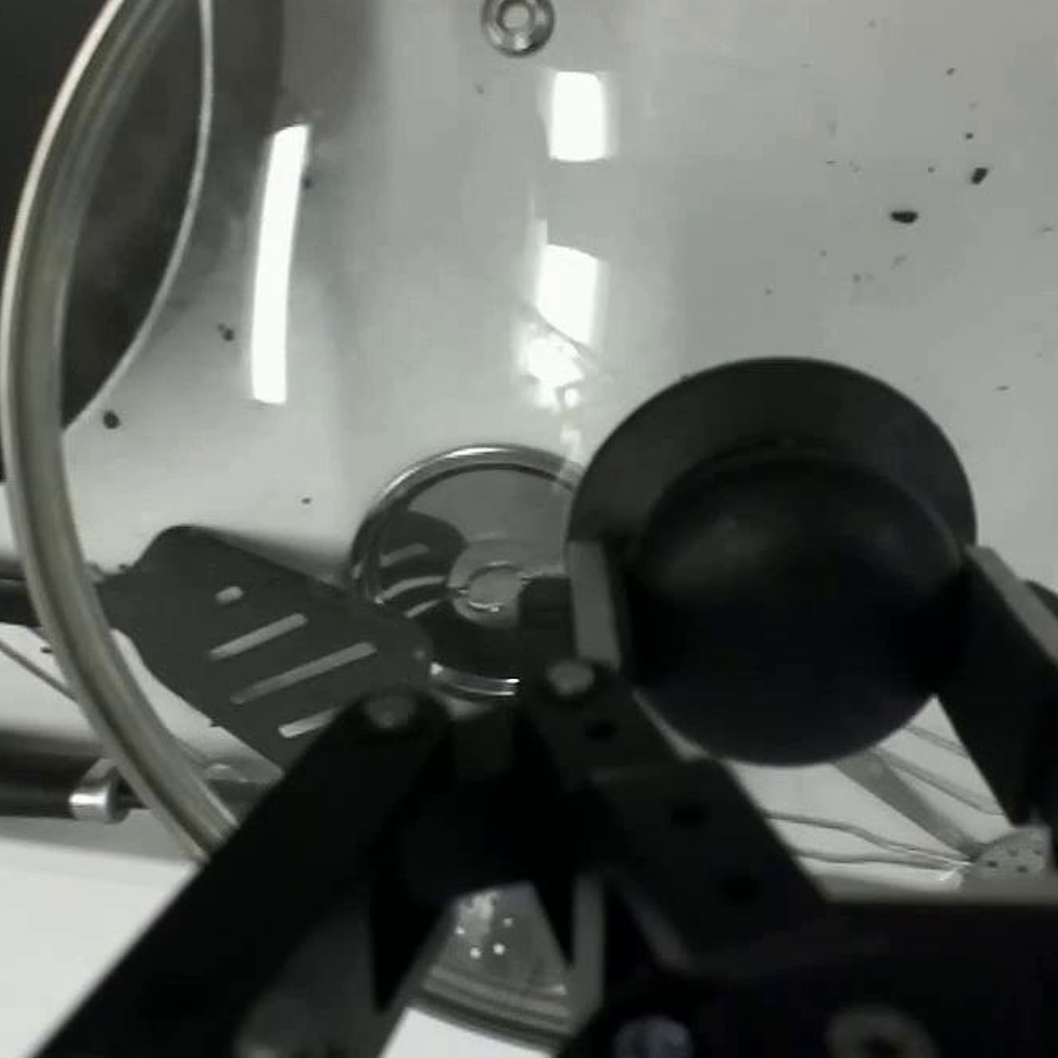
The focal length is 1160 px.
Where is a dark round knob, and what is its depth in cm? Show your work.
Pixel: (795, 560)
Endpoints: (794, 452), (794, 763)
Size in the image = 763 − 452 = 311 px
Real size ≈ 4.3 cm
Depth = focal length × real size ÷ size in the image = 1160 × 4.3 ÷ 311 = 16.0 cm
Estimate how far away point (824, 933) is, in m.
0.084
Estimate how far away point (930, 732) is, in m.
0.413
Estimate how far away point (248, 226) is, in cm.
34.8
